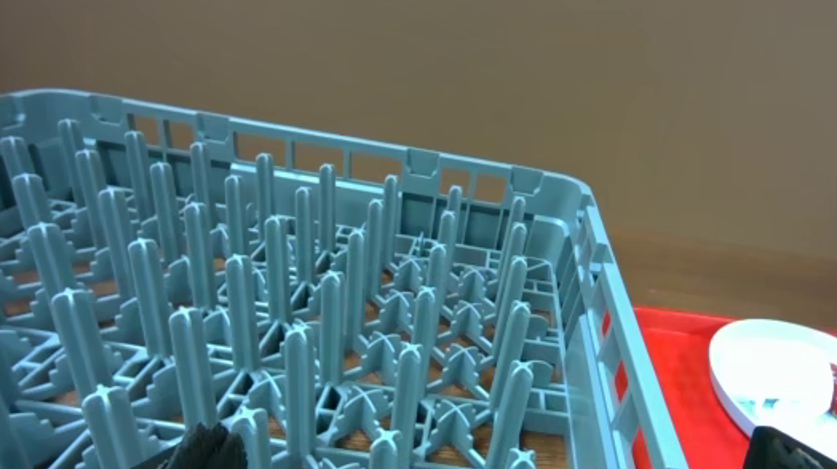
Input: Which direction, right or left, takes the gripper farther from the plate seen at (757,346)?
Output: Left
Input: gripper goes 50 centimeters forward, fingertips short of the plate seen at (757,346)? Return a boolean.
Output: False
